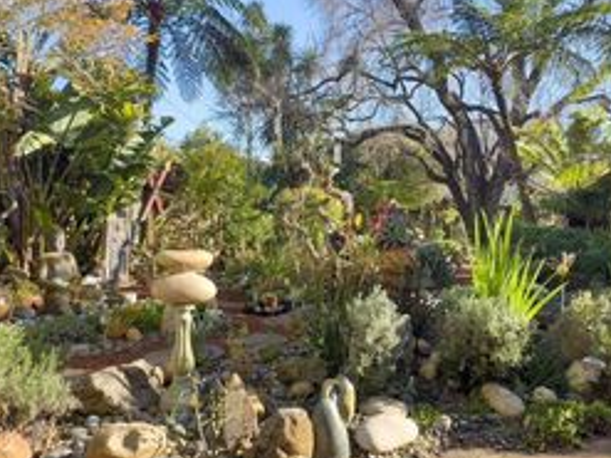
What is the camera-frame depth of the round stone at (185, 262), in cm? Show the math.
Edges: (155, 261), (214, 260)
Real size across the view ~ 41.1 cm
Apparent size = sqrt((214 - 155)**2 + (261 - 260)**2) = 59 px
Focal length ~ 610 px
Depth = focal length * real size / apparent size = 610 * 41.1 / 59 = 424.9 cm
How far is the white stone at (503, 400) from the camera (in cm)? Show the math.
Edges: (481, 387), (523, 414)
Real size across the view ~ 30.2 cm
Apparent size = sqrt((523 - 481)**2 + (414 - 387)**2) = 50 px
Depth = focal length * real size / apparent size = 610 * 30.2 / 50 = 368.4 cm
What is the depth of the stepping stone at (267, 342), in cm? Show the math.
Edges: (244, 345), (285, 337)
Real size across the view ~ 34.7 cm
Apparent size = sqrt((285 - 244)**2 + (345 - 337)**2) = 42 px
Depth = focal length * real size / apparent size = 610 * 34.7 / 42 = 504.0 cm
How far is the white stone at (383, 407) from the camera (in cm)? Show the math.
Edges: (359, 408), (406, 406)
Real size across the view ~ 26.2 cm
Apparent size = sqrt((406 - 359)**2 + (408 - 406)**2) = 47 px
Depth = focal length * real size / apparent size = 610 * 26.2 / 47 = 340.0 cm
